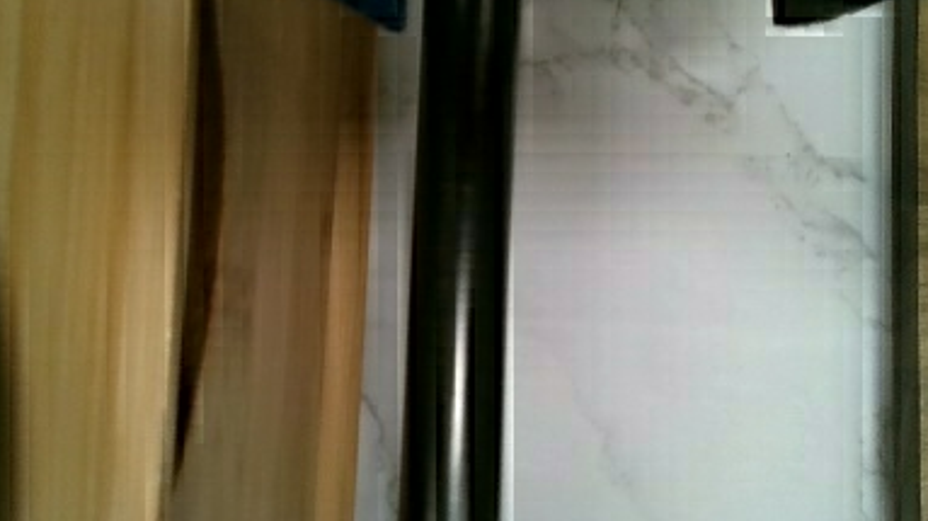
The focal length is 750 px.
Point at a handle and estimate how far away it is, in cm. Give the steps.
Location: (459, 243)
Opposite edges: (412, 228), (506, 232)
Span in the image = sqrt((506 - 412)^2 + (232 - 228)^2) = 94 px
True span: about 2.0 cm
Distance from the camera = focal length * true span / span in the image = 750 * 2.0 / 94 = 16.0 cm
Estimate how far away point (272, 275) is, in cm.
17.6
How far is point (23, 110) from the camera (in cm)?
12.4
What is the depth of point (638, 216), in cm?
23.5
